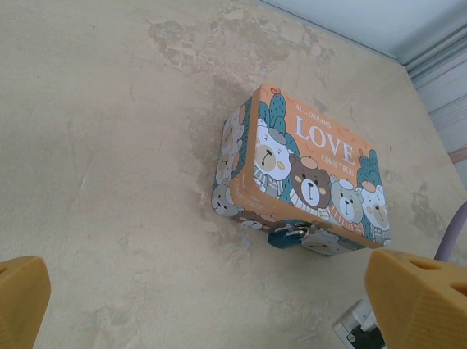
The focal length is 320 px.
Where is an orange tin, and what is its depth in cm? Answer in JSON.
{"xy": [298, 179], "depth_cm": 29.2}
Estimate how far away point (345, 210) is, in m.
0.305
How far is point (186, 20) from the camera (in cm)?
43.2
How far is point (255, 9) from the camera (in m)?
0.537
